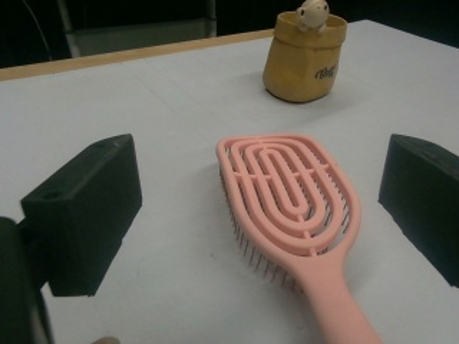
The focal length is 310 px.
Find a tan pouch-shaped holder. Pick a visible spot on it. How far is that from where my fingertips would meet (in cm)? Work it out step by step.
Where the fingertips would meet: pixel (259, 158), depth ≈ 10.8 cm
Tan pouch-shaped holder: pixel (301, 68), depth ≈ 31.7 cm
Ahead = object depth - fingertip depth = 31.7 - 10.8 = 20.9 cm
Right of the fingertips ≈ 5.2 cm
Down from the fingertips ≈ -10.2 cm
Distance = √(ahead² + right² + down²) = √(20.9² + 5.2² + (-10.2)²) = 23.8 cm
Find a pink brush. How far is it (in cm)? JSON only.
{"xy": [290, 191], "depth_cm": 18.2}
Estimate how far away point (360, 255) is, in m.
0.189
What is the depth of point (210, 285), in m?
0.167
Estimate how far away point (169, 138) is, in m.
0.275
